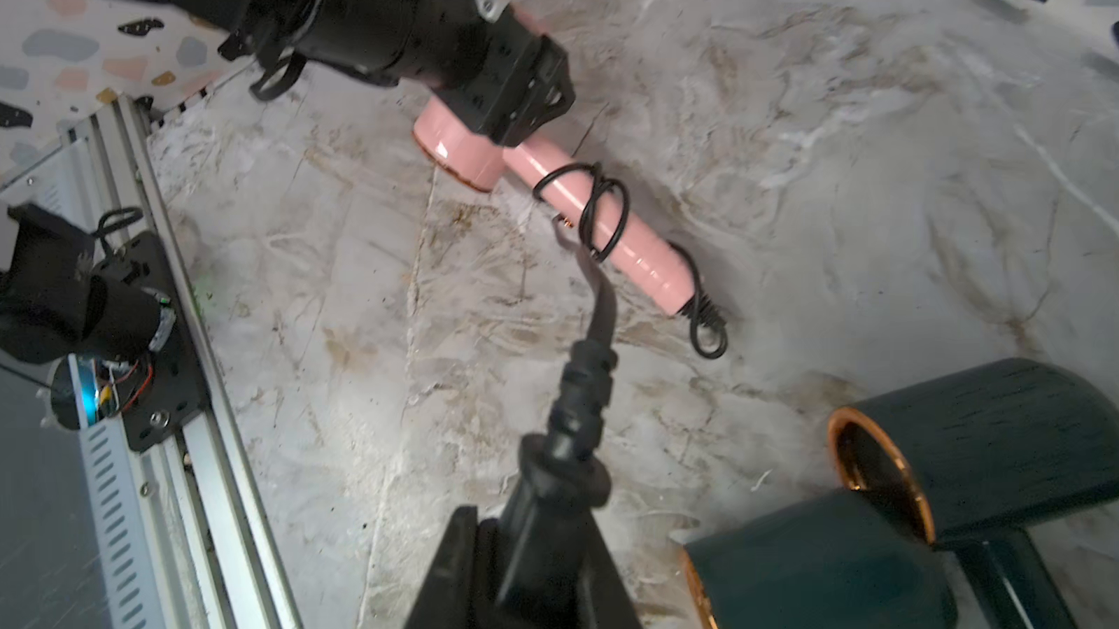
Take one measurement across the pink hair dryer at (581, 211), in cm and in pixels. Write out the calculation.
Actual size: about 24.8 cm
Endpoints: (430, 102), (718, 310)
Size in pixels = sqrt((718 - 430)^2 + (310 - 102)^2) = 355 px
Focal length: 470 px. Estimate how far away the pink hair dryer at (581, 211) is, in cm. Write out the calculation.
Depth = focal length * actual size / size in pixels = 470 * 24.8 / 355 = 32.8 cm
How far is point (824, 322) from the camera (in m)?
0.332
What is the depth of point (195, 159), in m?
0.511
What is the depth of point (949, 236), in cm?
33.7
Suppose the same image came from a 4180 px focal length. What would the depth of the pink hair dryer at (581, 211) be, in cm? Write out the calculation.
Depth = focal length * actual size / size in pixels = 4180 * 24.8 / 355 = 292.0 cm
